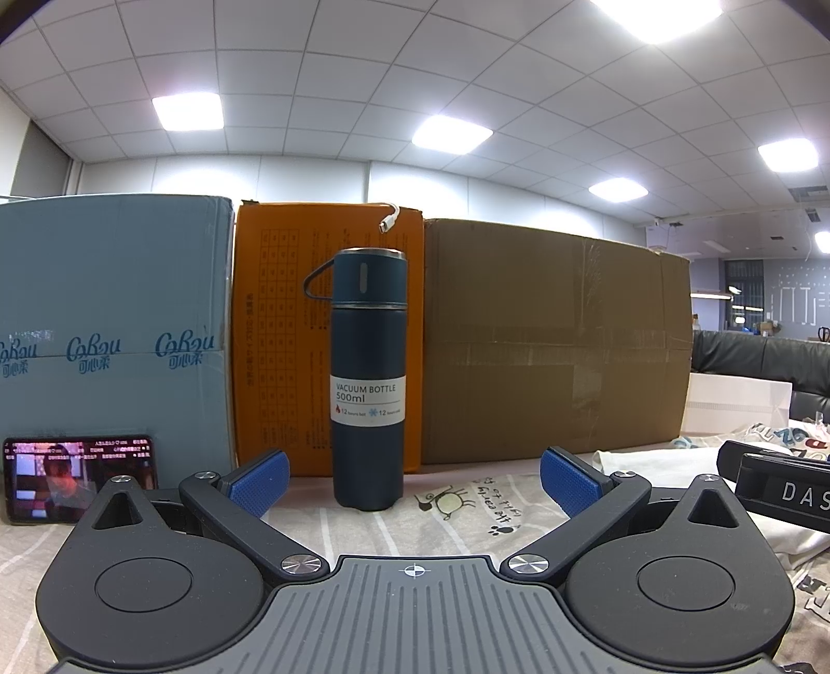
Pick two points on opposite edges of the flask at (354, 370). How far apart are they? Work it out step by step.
Actual size ≈ 22.0 cm
Edges: (353, 507), (355, 247)
Size in pixels = √((355 - 353)² + (507 - 247)²) = 260 px
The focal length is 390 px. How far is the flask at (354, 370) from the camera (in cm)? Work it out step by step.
Depth = focal length × actual size / size in pixels = 390 × 22.0 / 260 = 33.0 cm
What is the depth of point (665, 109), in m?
2.07
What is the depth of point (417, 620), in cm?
4.8
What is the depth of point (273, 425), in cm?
37.3
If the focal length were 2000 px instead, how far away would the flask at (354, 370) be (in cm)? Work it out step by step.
Depth = focal length × actual size / size in pixels = 2000 × 22.0 / 260 = 169.2 cm
